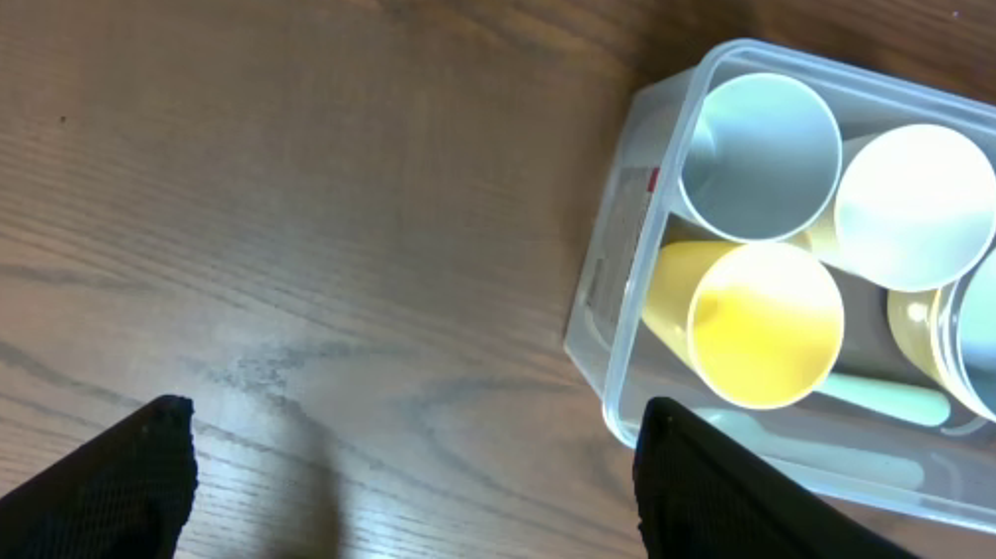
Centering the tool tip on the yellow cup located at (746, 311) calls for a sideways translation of 17 centimeters right.
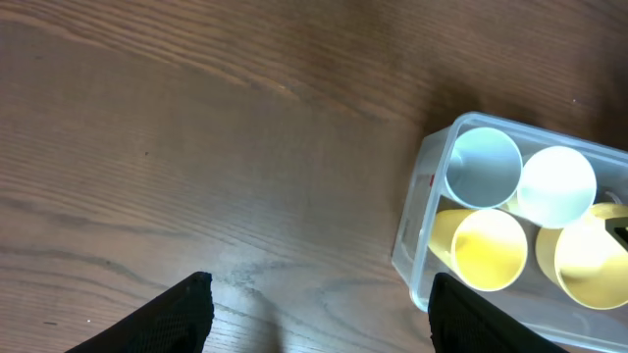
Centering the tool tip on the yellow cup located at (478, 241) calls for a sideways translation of 17 centimeters right.
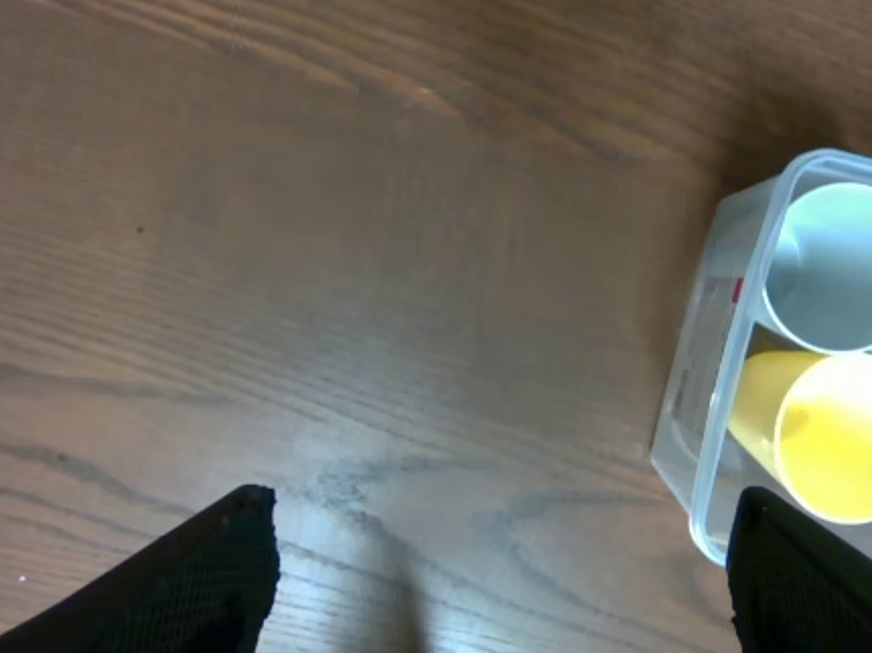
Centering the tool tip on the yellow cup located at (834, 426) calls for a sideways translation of 17 centimeters right.
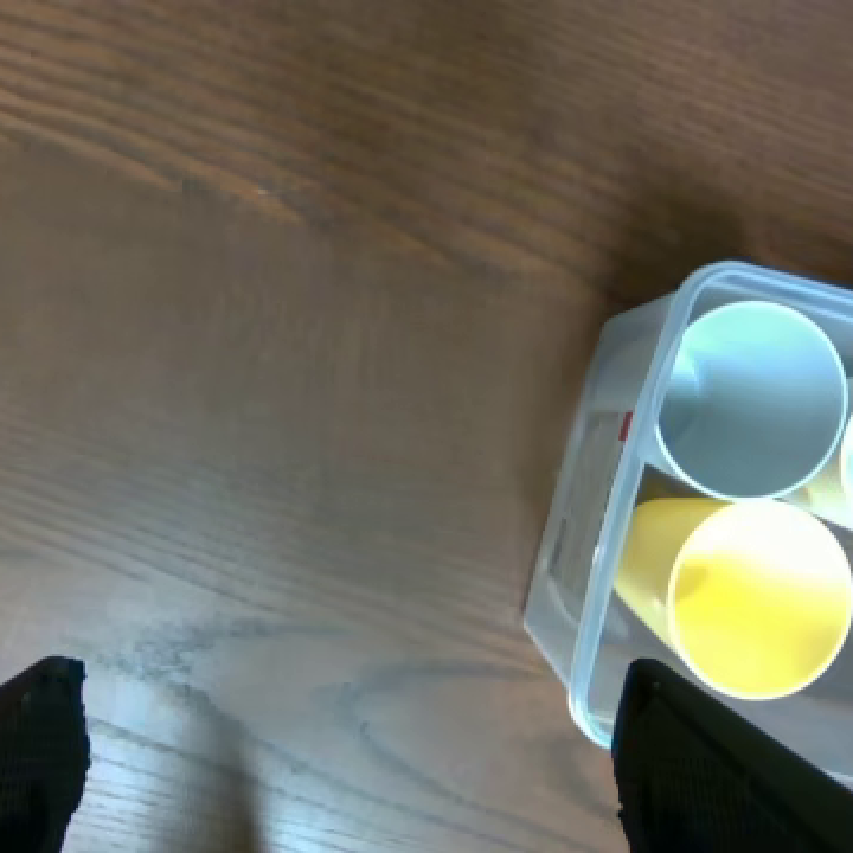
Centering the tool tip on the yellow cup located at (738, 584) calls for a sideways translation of 17 centimeters right.
